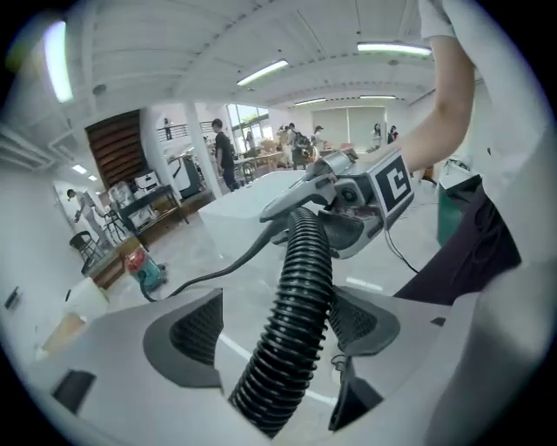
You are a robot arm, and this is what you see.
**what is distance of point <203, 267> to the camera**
It's 131.5 cm away.

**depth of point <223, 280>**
Roughly 114.8 cm from the viewpoint.

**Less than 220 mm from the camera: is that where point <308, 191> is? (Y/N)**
Y

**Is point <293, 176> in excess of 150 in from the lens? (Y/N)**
N

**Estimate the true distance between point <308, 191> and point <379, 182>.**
Estimated: 8.7 cm.

